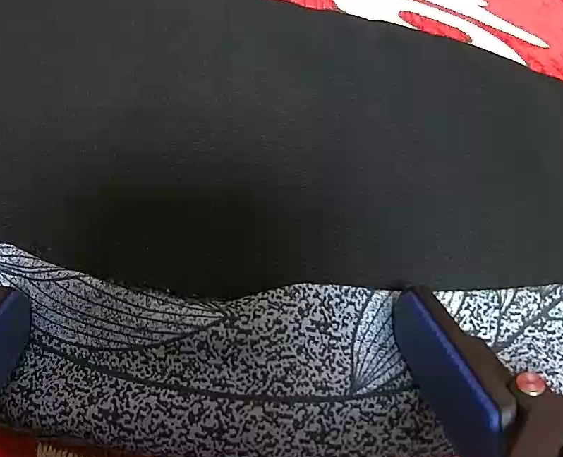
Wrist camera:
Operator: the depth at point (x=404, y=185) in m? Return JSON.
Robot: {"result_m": 0.14}
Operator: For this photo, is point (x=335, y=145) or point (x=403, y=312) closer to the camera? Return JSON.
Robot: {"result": "point (x=403, y=312)"}
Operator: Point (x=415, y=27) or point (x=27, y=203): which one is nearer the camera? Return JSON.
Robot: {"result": "point (x=27, y=203)"}
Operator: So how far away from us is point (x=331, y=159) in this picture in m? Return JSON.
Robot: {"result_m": 0.13}
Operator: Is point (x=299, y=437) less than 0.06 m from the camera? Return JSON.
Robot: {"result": false}
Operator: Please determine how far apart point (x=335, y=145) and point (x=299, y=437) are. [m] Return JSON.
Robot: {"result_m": 0.09}
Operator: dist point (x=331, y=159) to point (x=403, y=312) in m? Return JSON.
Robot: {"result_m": 0.05}
